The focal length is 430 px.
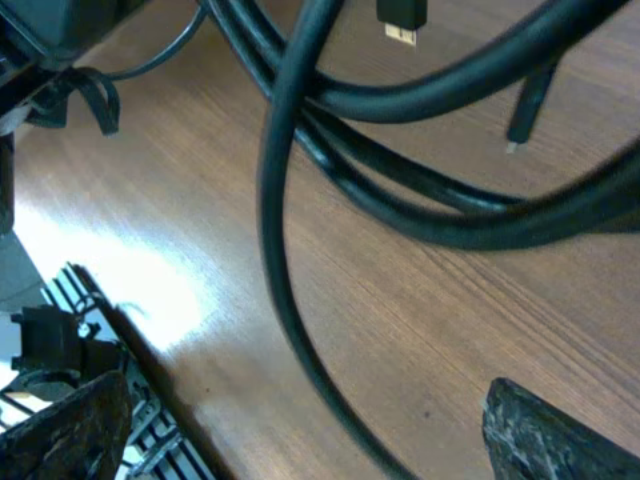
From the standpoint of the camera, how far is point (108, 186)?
2.290ft

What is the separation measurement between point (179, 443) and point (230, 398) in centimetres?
7.3

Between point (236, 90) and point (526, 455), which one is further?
point (236, 90)

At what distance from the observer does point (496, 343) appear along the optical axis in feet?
1.397

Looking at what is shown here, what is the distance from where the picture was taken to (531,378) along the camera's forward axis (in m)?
0.406

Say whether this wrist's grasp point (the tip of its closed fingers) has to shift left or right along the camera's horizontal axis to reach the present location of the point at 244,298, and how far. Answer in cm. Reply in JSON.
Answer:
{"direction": "left", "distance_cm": 9.2}

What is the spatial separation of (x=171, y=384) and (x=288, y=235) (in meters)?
0.237

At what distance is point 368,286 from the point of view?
49.0 cm

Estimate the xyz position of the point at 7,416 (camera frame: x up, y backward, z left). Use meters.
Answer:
(-0.694, -1.658, 1.229)

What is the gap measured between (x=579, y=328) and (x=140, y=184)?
2.009 ft

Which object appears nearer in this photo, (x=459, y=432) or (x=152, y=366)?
(x=459, y=432)

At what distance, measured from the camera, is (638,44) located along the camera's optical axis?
480 millimetres

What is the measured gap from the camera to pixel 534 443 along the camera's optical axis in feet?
0.246

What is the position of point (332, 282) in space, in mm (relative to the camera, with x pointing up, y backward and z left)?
(-49, -506, -14)

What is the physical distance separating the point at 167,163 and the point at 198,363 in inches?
12.48

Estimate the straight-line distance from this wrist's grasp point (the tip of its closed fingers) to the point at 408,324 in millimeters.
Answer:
382

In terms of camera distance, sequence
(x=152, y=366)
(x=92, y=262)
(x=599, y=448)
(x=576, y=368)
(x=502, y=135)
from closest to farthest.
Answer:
(x=599, y=448), (x=576, y=368), (x=502, y=135), (x=152, y=366), (x=92, y=262)

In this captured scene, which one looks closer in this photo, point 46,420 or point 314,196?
point 46,420

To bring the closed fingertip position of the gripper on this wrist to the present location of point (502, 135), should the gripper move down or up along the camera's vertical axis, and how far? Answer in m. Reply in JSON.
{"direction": "up", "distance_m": 0.155}

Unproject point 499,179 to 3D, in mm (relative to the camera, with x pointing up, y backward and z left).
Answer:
(67, -481, -198)

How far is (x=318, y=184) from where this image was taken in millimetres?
560

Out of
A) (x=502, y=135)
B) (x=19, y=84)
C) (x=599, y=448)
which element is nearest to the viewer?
(x=599, y=448)

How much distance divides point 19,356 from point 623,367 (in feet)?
1.811

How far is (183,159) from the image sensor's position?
25.95 inches

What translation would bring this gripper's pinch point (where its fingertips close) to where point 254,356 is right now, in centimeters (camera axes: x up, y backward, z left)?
(-10.3, -41.4, 7.6)

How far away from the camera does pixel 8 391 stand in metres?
0.400

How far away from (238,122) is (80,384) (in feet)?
1.334
